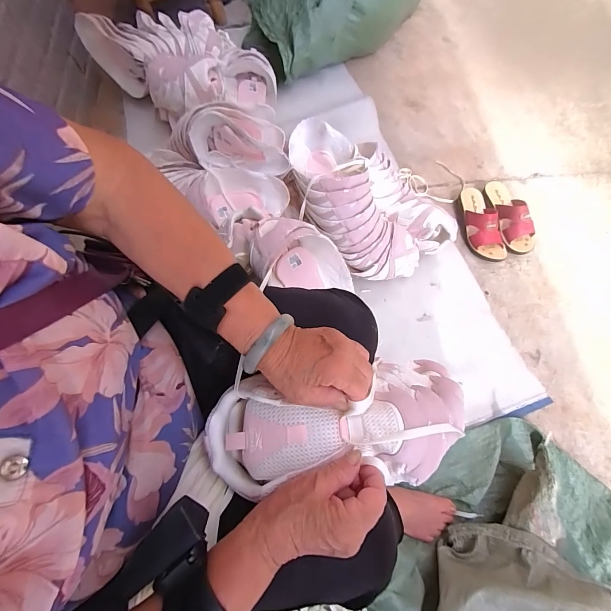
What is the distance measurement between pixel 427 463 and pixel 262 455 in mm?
167

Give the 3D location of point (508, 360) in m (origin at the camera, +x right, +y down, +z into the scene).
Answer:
(0.495, 0.133, 0.797)

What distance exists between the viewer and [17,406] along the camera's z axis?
18.7cm

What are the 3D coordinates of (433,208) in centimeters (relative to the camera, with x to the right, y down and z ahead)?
(30.3, -22.9, 77.5)

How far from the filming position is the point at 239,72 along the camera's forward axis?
0.98 m

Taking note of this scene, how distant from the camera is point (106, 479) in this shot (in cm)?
23.0

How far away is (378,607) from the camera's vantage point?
0.59 m

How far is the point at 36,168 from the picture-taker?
0.20 m

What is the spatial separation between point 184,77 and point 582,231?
1175 millimetres

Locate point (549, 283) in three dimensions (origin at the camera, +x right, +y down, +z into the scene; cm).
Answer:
(64.1, -5.8, 86.2)

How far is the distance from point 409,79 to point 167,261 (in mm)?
1270

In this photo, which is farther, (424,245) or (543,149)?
(543,149)

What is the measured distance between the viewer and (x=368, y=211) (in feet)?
2.38

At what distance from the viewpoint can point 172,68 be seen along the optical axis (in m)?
0.90

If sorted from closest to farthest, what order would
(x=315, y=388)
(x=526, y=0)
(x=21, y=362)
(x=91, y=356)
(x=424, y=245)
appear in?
(x=21, y=362) < (x=91, y=356) < (x=315, y=388) < (x=424, y=245) < (x=526, y=0)

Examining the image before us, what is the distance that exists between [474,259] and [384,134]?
0.51 m

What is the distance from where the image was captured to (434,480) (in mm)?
713

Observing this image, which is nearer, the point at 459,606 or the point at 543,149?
the point at 459,606

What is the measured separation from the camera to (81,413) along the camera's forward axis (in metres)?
0.21

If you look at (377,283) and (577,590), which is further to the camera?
(377,283)

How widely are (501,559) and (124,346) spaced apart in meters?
0.74

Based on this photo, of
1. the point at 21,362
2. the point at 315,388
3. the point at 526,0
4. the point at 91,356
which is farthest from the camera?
the point at 526,0

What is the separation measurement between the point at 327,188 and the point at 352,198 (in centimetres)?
5.7
